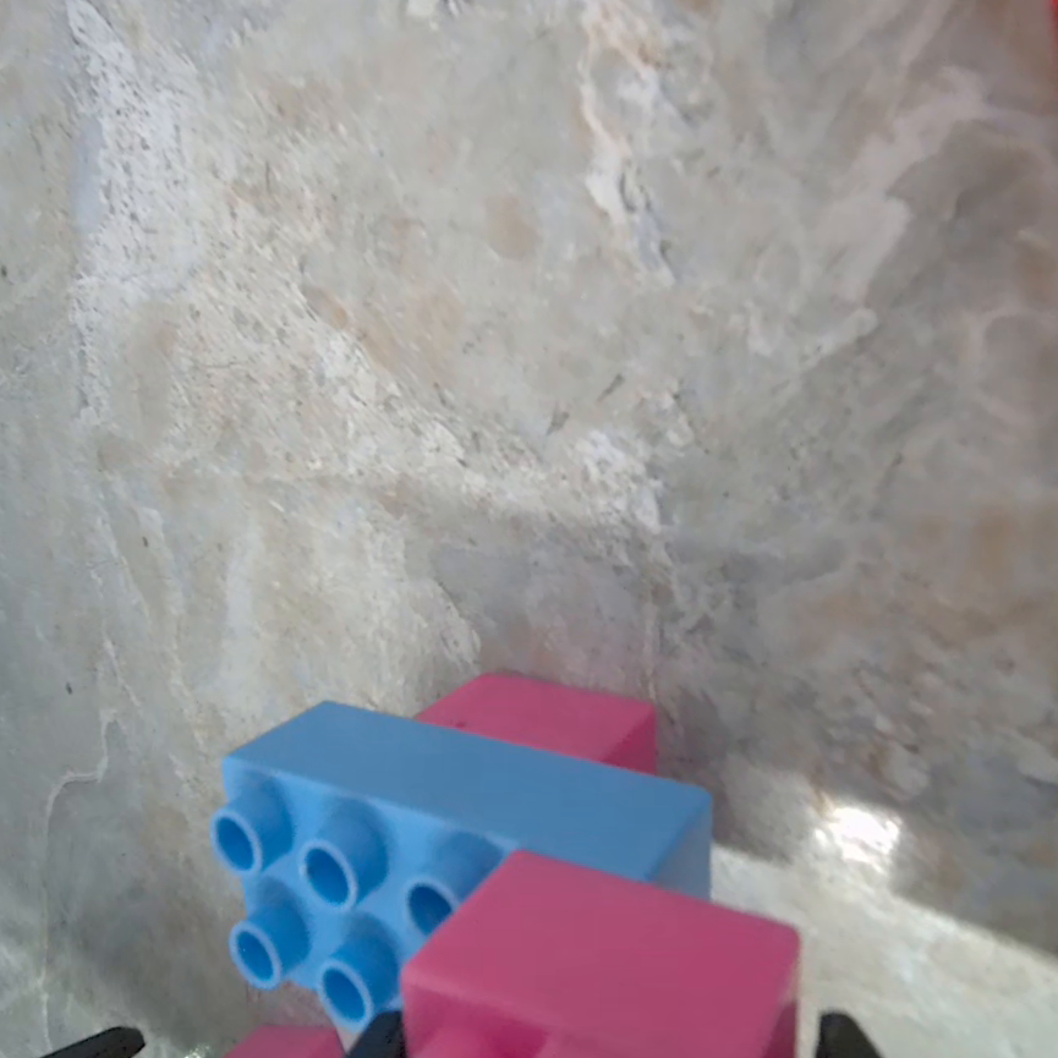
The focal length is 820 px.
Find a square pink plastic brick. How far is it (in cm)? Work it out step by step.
Location: (585, 957)
Edge pixels: (407, 1039), (798, 951)
Apparent span = √((798 − 407)² + (1039 − 951)²) = 401 px
Actual span ≈ 3.7 cm
Distance from the camera = focal length × actual span / apparent span = 820 × 3.7 / 401 = 7.6 cm
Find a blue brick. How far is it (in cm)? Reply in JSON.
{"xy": [381, 809], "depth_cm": 10.0}
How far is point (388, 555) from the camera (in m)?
0.142
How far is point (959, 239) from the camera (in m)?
0.088
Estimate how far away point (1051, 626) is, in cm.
9.3
